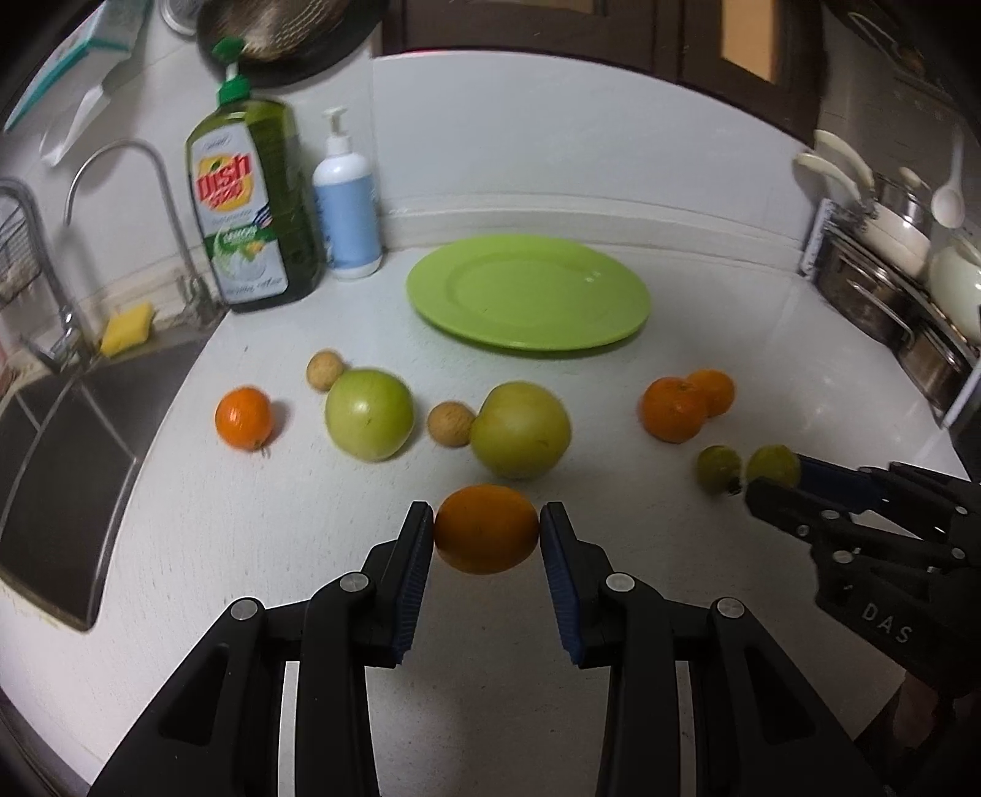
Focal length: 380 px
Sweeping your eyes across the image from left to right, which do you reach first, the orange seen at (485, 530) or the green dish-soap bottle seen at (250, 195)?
the green dish-soap bottle
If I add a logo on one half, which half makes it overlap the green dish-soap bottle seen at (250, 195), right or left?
left
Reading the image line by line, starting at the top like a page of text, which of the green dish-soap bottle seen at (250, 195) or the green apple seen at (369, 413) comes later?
the green apple
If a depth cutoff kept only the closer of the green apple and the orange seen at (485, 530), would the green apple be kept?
no
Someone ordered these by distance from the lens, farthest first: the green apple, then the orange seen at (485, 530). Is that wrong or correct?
correct
